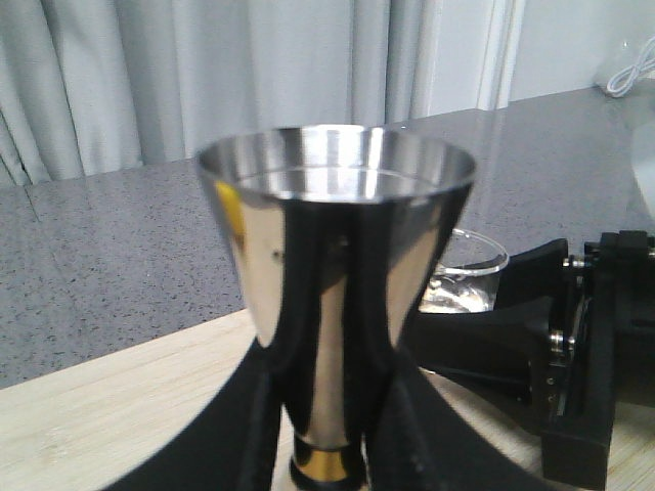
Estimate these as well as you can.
What's the camera depth reading for the spot at pixel (x=122, y=183) (inches)? Reply in plain English. Answer: 20.3 inches.
Which is farther away in this picture, the spot at pixel (x=155, y=285) or the spot at pixel (x=569, y=359)? Reply in plain English. Answer: I think the spot at pixel (x=155, y=285).
How far does the spot at pixel (x=122, y=183) sit from the spot at pixel (x=53, y=230) (inches)? Reply in plain English. Answer: It's about 4.2 inches.
Which one's nearer, the spot at pixel (x=542, y=59) or the spot at pixel (x=375, y=235)? Reply in plain English. Answer: The closer one is the spot at pixel (x=375, y=235).
